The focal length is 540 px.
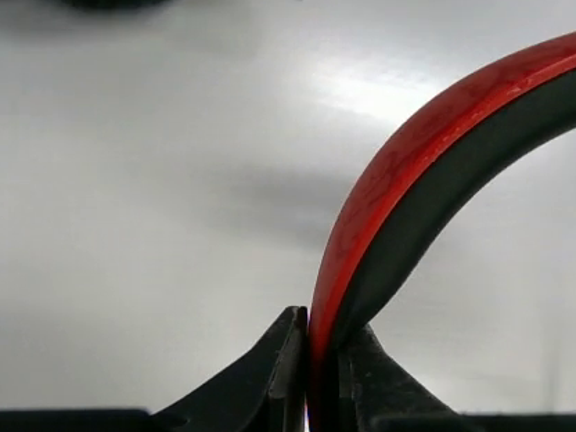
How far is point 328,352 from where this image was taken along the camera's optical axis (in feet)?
0.369

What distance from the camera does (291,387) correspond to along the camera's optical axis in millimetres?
94

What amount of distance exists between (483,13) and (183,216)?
20.9cm

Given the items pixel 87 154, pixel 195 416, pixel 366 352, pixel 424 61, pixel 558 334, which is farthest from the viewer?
pixel 558 334

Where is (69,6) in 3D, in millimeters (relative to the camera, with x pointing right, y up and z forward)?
(-90, 87, 241)

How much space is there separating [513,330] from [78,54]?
0.296m

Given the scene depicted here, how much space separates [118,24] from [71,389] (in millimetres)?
192

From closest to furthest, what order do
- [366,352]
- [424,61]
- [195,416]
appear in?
1. [195,416]
2. [366,352]
3. [424,61]

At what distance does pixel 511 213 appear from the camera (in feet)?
1.075

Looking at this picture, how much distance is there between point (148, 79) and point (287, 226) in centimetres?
10.5

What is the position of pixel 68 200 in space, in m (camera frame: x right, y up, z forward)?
(-0.112, 0.008, 0.291)

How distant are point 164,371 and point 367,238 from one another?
0.751ft

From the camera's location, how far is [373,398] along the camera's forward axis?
0.264 feet

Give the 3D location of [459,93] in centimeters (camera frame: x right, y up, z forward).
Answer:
(3.6, 2.6, 11.2)

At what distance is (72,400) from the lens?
297 mm

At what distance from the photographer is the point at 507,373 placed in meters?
0.335

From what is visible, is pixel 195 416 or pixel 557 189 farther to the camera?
pixel 557 189

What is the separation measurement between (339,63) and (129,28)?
0.361 ft

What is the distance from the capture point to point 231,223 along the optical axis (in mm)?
303

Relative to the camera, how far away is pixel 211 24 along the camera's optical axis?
29.5 centimetres

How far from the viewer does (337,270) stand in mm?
111

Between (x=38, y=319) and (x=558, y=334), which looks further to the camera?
(x=558, y=334)

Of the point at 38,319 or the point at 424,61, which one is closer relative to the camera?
the point at 38,319
